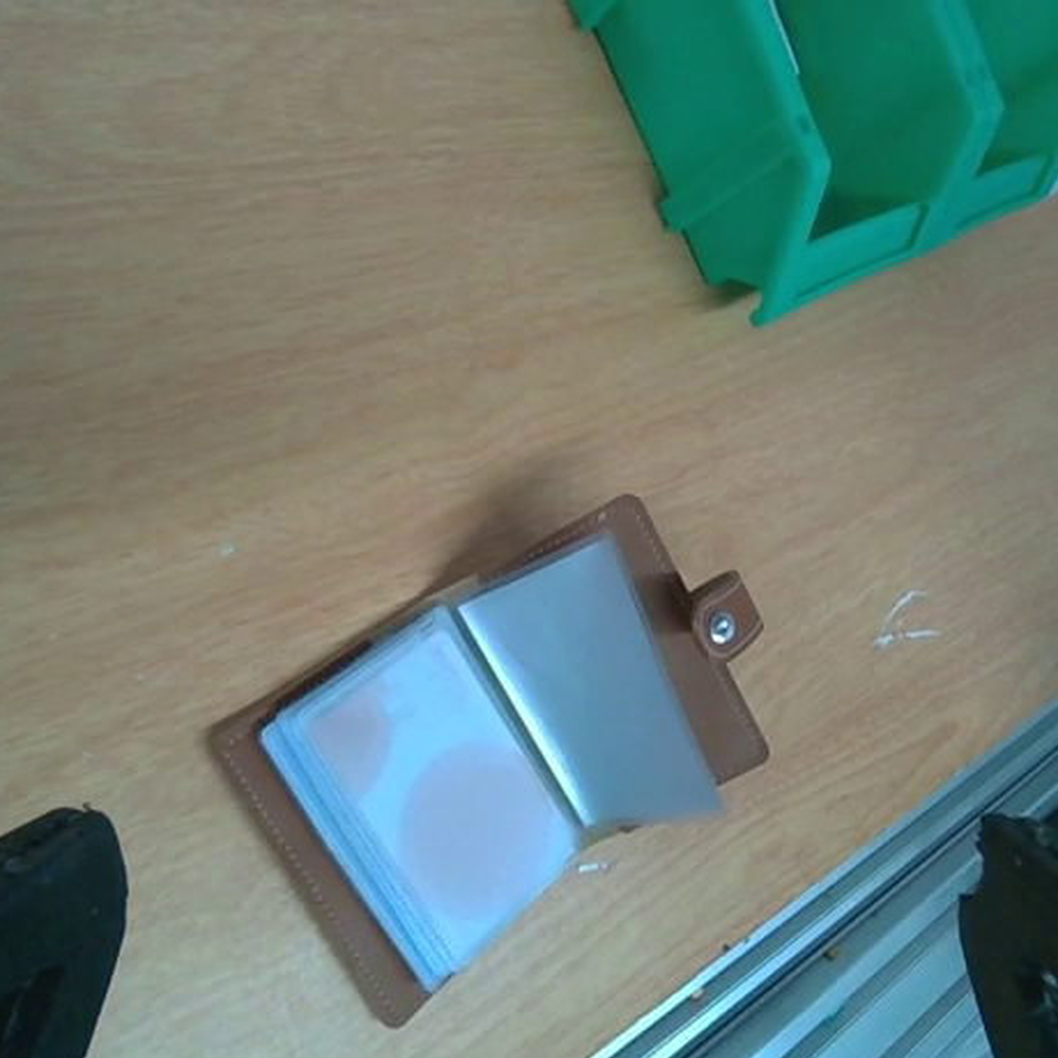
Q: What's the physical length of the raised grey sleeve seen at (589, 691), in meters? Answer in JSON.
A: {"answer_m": 0.090}
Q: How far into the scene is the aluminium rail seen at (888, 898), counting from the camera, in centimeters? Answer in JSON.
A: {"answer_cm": 38.9}
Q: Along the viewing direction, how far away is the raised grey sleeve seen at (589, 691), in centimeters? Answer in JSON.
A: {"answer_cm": 28.4}
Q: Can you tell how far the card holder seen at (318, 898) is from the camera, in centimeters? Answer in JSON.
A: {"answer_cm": 26.0}
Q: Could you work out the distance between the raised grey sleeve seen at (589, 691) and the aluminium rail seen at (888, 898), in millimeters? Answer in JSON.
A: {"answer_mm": 204}
